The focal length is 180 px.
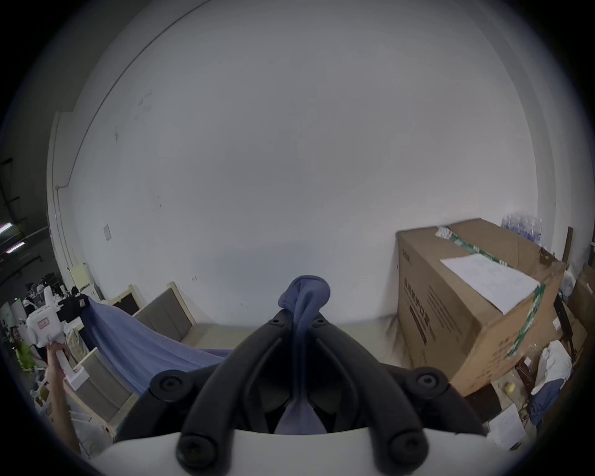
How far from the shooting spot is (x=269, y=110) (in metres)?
0.67

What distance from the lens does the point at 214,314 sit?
112.5 cm

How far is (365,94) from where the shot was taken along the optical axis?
0.57 metres

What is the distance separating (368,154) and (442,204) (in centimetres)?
43.5

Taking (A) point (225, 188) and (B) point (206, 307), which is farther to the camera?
(B) point (206, 307)

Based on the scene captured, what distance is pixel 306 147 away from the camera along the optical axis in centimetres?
70.4

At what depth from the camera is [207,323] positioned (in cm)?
116.1

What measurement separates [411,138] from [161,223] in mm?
1533

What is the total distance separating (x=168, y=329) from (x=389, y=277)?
4.801ft

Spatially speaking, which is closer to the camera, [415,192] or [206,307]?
[415,192]

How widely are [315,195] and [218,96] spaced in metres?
0.76

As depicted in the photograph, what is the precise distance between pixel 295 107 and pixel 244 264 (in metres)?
0.83

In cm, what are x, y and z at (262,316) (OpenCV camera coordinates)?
(-21.6, 49.1, 102.7)

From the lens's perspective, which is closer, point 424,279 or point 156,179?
point 424,279

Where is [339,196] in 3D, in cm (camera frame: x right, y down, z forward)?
(18.4, -18.5, 74.3)

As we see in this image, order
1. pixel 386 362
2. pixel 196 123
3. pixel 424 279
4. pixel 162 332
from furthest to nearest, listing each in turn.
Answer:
pixel 162 332 > pixel 196 123 > pixel 386 362 > pixel 424 279

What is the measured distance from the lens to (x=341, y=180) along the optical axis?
0.72 m

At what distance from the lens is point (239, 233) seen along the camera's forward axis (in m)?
0.89

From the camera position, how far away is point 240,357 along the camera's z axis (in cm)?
6.0

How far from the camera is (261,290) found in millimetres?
966

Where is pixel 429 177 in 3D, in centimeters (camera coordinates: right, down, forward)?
(59.9, -27.7, 62.7)

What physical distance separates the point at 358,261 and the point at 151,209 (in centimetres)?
138.8

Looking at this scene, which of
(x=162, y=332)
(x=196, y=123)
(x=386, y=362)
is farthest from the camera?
(x=162, y=332)
